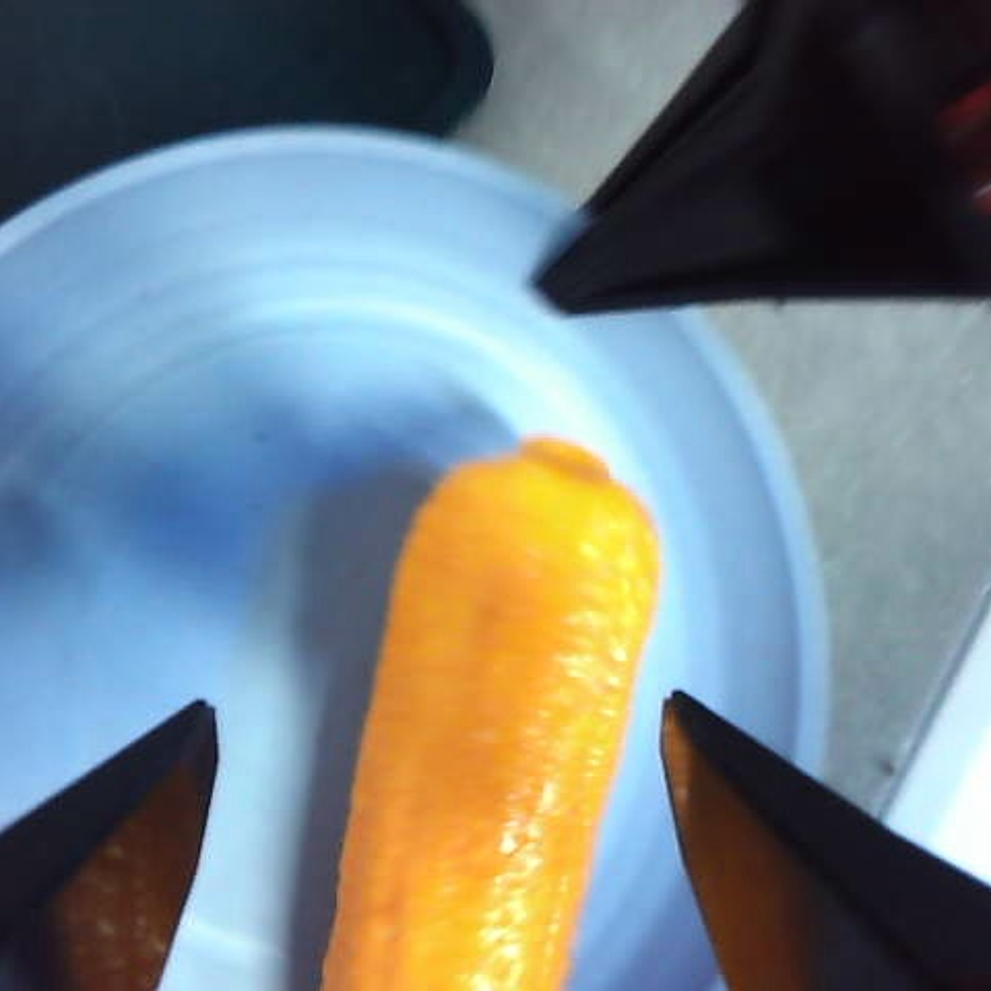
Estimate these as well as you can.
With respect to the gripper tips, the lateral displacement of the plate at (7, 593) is 9.5 centimetres to the left.
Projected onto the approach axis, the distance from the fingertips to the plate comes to 7.9 centimetres.
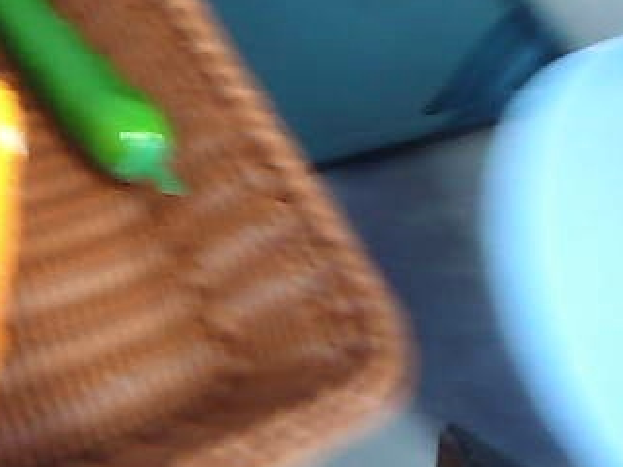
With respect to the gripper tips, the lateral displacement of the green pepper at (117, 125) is 3.4 centimetres to the left.
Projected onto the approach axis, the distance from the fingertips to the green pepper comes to 21.6 centimetres.
